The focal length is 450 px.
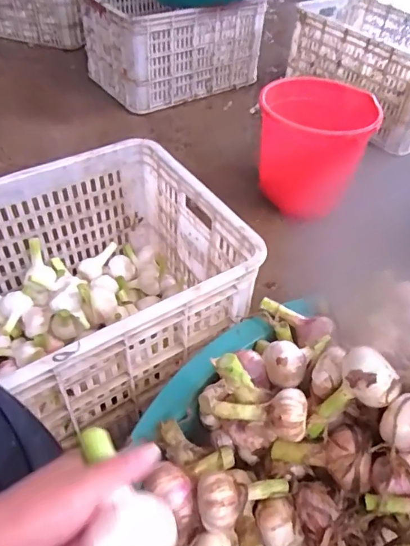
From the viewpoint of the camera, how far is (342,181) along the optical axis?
3.342 feet

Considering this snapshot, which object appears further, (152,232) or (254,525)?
(152,232)

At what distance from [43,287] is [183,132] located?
0.827 metres

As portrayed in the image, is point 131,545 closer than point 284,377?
Yes

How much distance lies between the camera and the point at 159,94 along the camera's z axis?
1.426m

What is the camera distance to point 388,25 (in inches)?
59.14

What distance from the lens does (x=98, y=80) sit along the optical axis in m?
1.572

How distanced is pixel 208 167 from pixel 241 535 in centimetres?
92.9

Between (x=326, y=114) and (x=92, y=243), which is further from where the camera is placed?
(x=326, y=114)

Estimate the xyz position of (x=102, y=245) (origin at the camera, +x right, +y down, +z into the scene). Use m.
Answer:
(-0.199, -0.055, 0.889)

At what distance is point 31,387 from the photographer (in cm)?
49.3

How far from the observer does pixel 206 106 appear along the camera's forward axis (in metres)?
1.490

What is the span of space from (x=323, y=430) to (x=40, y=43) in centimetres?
193.2

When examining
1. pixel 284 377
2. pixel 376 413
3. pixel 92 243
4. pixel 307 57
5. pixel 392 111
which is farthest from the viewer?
pixel 307 57

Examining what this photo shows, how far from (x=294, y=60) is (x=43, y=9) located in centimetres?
99.9

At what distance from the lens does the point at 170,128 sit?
1411mm

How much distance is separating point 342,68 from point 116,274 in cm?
99.5

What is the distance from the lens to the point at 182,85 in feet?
4.778

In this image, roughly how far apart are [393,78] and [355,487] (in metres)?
1.189

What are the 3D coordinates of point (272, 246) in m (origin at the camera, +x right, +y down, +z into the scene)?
(0.152, -0.061, 1.002)

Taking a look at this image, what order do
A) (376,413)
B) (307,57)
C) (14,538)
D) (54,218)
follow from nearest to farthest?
1. (14,538)
2. (376,413)
3. (54,218)
4. (307,57)

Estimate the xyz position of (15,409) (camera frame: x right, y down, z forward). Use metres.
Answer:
(-0.165, 0.119, 0.410)

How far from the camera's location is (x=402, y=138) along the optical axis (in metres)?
1.306
